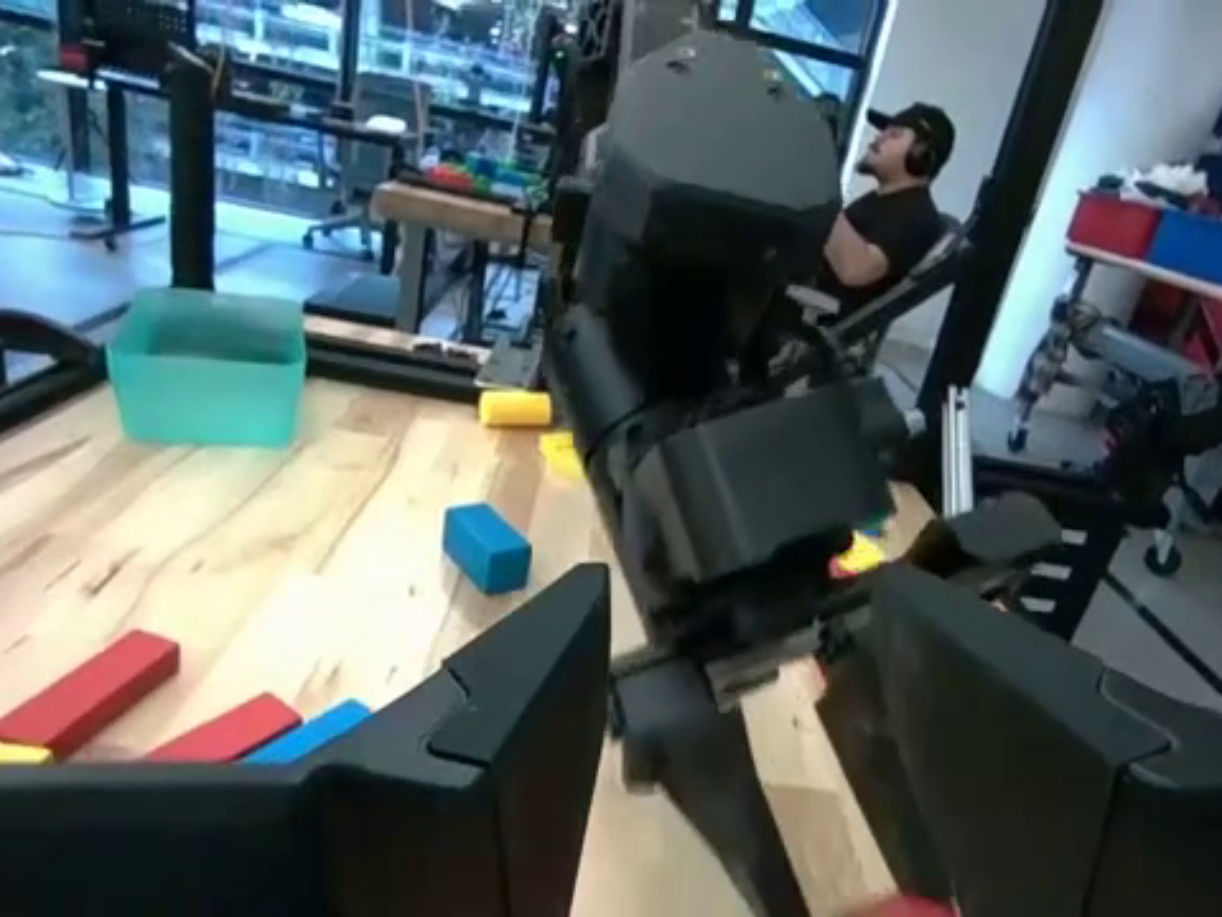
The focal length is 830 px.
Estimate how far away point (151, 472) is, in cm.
55.2
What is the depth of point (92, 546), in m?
0.462
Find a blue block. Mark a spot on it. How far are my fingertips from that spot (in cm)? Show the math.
Where the fingertips would meet: pixel (738, 611), depth ≈ 11.0 cm
Blue block: pixel (487, 546), depth ≈ 49.4 cm
Ahead = object depth − fingertip depth = 49.4 − 11.0 = 38.4 cm
Right of the fingertips ≈ -11.4 cm
Down from the fingertips ≈ 2.8 cm
Distance = √(ahead² + right² + down²) = √(38.4² + (-11.4)² + 2.8²) = 40.2 cm
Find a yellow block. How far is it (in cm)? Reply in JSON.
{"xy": [510, 408], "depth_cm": 74.5}
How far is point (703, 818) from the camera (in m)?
0.206
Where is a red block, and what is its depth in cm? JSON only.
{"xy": [57, 722], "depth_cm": 32.8}
